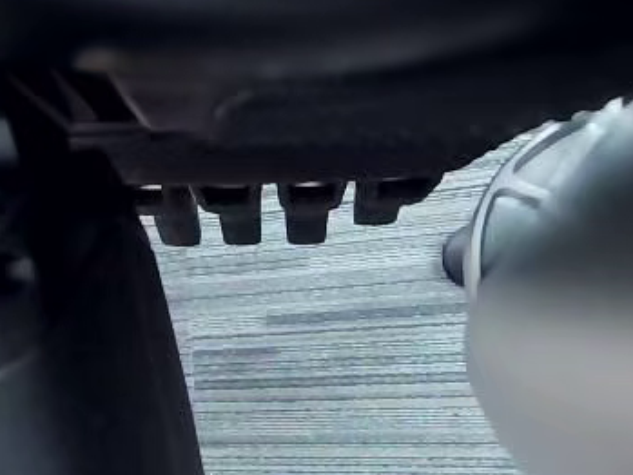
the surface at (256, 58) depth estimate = 5.3 centimeters
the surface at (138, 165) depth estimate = 7.2 centimeters
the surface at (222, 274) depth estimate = 62.9 centimeters
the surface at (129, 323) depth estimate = 6.1 centimeters
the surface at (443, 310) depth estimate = 59.0 centimeters
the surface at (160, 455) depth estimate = 6.4 centimeters
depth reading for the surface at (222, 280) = 62.8 centimeters
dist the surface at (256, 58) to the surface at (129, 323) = 3.2 centimeters
